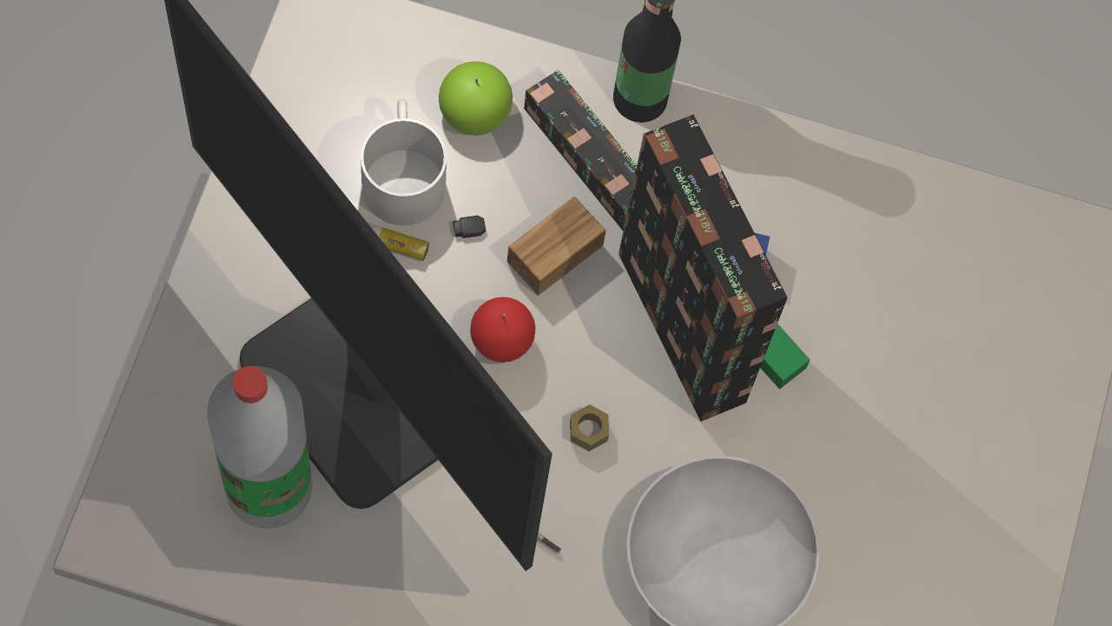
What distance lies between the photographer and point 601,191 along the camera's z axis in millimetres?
2531

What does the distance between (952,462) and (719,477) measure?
0.250m

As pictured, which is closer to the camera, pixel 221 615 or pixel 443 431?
pixel 443 431

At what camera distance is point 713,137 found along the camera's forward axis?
259.3 centimetres

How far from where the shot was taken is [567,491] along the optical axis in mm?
2435

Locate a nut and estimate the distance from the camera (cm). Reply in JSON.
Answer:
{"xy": [592, 416], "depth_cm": 245.2}

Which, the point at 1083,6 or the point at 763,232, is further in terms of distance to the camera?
the point at 1083,6

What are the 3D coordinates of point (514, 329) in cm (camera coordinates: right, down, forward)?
(-4.2, 1.6, 243.3)

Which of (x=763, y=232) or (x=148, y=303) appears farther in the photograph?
(x=148, y=303)

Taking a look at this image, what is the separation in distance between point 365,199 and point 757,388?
461mm

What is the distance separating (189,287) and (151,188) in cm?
82.5

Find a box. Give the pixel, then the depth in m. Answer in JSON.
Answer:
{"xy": [583, 143], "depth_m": 2.532}

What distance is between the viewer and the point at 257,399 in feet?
7.004

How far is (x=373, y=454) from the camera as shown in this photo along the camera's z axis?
2.427 meters

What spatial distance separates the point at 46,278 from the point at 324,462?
0.948 meters

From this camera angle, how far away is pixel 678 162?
2.254m

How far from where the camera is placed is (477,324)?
244.2 centimetres

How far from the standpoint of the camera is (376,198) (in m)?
2.492

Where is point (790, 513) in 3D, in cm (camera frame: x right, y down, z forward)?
(23.7, 20.2, 240.7)
